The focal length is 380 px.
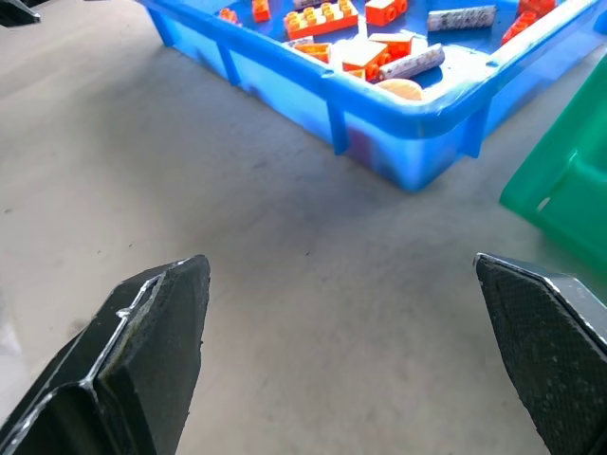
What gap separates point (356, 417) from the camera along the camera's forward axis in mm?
135

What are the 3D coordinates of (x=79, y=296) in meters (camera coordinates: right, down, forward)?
(-0.120, 0.036, 0.200)

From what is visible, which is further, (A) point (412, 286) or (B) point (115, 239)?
(B) point (115, 239)

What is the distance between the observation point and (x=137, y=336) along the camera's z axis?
0.062m

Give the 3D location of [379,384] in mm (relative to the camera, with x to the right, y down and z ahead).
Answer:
(30, 59, 140)

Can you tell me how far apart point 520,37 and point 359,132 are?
8.8cm

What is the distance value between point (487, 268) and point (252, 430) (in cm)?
10.2

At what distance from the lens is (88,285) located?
20.4 centimetres

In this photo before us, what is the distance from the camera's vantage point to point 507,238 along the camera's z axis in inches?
6.59

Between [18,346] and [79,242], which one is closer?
[18,346]

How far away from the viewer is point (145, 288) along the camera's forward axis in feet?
0.242

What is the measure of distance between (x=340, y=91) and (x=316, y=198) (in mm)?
57

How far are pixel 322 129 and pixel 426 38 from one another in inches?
4.99

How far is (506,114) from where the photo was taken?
216mm

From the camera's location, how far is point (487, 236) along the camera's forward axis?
0.560 ft

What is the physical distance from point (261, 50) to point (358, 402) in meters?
0.188

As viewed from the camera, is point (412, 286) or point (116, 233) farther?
point (116, 233)

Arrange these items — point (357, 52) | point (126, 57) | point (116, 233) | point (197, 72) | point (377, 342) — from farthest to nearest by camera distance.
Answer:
point (126, 57)
point (197, 72)
point (357, 52)
point (116, 233)
point (377, 342)

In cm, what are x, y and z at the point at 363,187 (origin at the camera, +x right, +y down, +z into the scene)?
(3.5, -2.3, 20.3)

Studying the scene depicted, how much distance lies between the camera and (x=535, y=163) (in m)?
0.158

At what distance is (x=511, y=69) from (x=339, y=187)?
3.87 inches

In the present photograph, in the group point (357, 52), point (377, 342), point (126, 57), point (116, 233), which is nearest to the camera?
point (377, 342)

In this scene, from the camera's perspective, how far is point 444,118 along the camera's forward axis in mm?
158
